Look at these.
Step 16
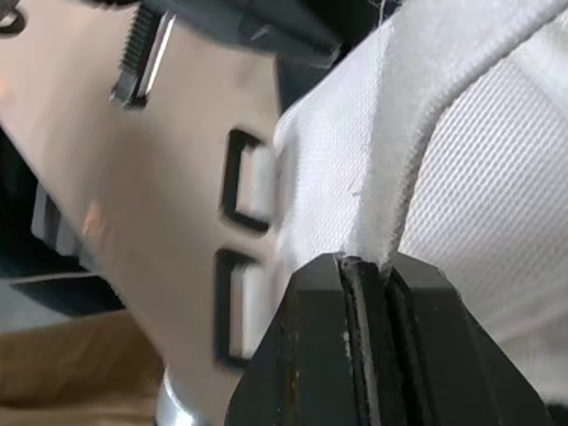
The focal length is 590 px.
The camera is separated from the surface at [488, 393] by 6 centimetres.
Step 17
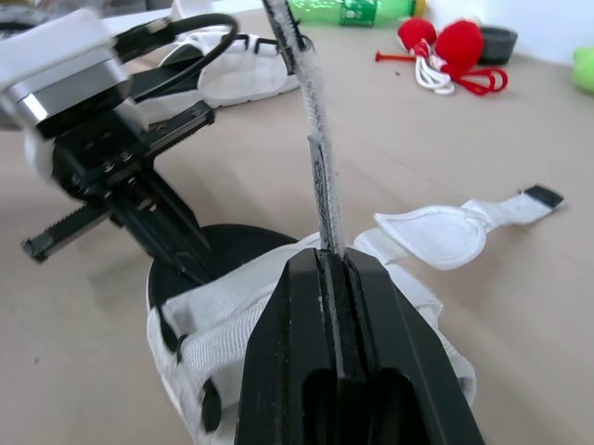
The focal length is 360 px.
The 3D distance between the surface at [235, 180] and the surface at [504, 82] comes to 38 centimetres.
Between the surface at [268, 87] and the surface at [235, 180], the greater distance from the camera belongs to the surface at [268, 87].
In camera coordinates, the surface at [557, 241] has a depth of 25 centimetres.
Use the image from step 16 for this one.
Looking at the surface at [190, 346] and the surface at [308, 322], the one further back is the surface at [190, 346].
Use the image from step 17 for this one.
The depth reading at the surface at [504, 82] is 46 centimetres.
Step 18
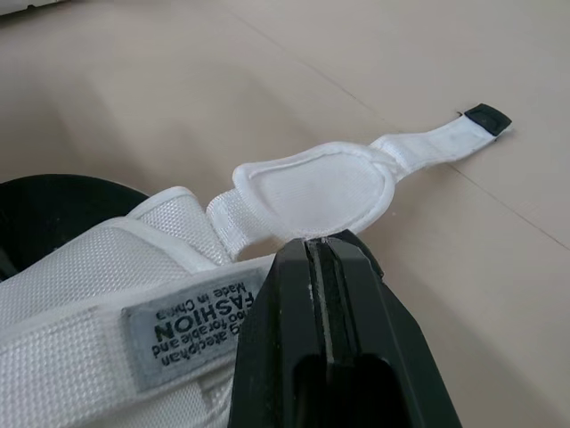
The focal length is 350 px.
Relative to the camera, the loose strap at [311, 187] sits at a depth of 13 centimetres.
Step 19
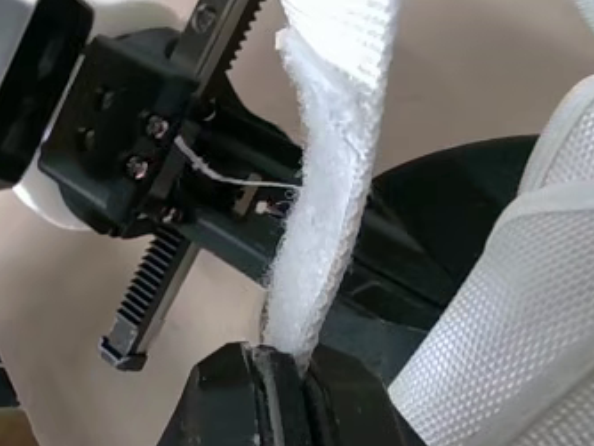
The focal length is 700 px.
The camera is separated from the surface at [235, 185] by 16 centimetres.
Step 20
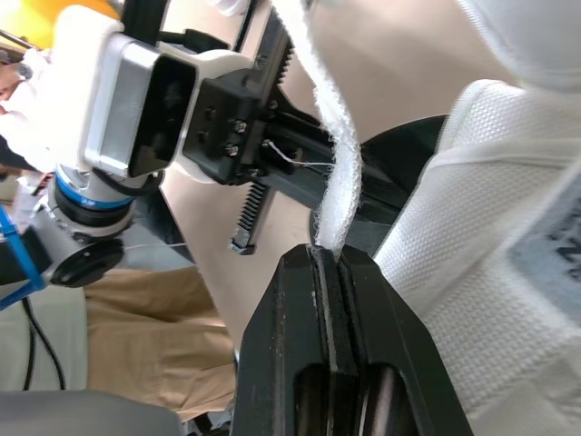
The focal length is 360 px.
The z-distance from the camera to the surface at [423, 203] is 10 centimetres.
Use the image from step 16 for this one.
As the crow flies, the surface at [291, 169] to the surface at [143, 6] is 9 centimetres.
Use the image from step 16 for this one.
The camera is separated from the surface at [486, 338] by 7 centimetres.
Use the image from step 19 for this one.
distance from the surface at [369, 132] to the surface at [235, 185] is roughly 9 centimetres
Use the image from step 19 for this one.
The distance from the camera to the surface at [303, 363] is 9 centimetres.
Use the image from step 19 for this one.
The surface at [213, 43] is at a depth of 16 centimetres.
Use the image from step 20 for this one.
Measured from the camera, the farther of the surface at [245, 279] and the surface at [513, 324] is the surface at [245, 279].
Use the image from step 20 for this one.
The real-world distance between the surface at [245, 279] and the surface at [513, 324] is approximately 22 centimetres.
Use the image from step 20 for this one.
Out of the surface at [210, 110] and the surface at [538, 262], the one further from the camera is the surface at [210, 110].
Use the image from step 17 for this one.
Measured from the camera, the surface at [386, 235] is 21 centimetres away.
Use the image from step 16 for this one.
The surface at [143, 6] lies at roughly 23 centimetres from the camera.
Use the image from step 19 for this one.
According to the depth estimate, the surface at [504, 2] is 21 centimetres from the camera.
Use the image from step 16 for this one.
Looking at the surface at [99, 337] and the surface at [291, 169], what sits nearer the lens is the surface at [291, 169].
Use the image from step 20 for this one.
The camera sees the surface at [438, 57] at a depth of 17 centimetres.
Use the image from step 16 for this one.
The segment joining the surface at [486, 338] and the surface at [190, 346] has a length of 20 centimetres.
